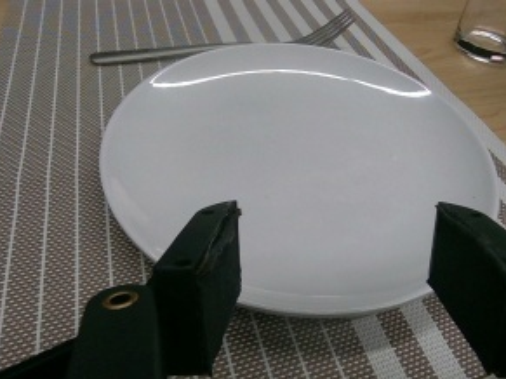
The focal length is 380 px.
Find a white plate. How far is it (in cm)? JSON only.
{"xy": [292, 129], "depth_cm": 22.4}
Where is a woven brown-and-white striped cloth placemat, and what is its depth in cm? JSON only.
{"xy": [39, 249], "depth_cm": 16.1}
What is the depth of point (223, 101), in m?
0.23
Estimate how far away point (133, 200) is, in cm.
16.5
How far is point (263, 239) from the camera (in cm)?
17.0
